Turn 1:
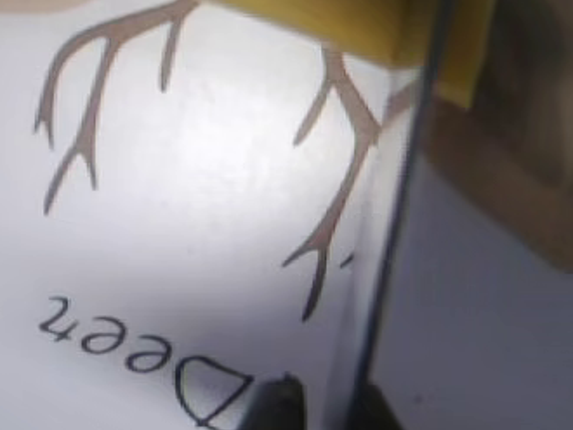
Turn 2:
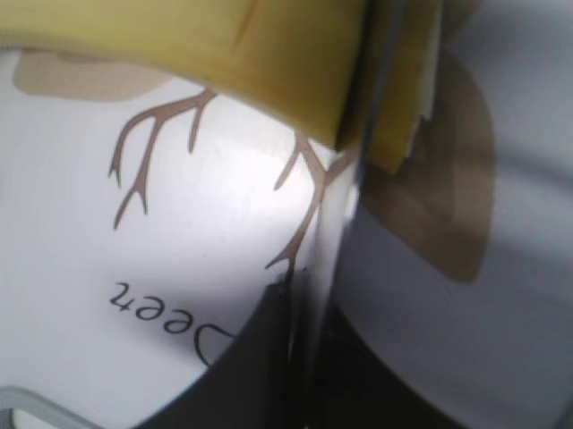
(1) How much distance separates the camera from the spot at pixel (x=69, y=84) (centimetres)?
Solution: 12.6cm
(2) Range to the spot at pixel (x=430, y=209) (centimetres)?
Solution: 11.5cm
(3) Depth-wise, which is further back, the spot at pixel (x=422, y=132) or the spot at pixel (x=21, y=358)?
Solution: the spot at pixel (x=21, y=358)
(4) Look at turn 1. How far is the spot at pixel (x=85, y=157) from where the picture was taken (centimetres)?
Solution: 16.2cm
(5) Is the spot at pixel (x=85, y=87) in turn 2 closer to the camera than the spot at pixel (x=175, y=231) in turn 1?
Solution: yes
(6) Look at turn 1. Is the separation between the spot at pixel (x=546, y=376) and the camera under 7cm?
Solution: no
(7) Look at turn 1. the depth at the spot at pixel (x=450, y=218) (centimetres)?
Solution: 15.4cm
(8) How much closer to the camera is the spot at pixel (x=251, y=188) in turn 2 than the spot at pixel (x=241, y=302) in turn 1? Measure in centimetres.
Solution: 4.0cm
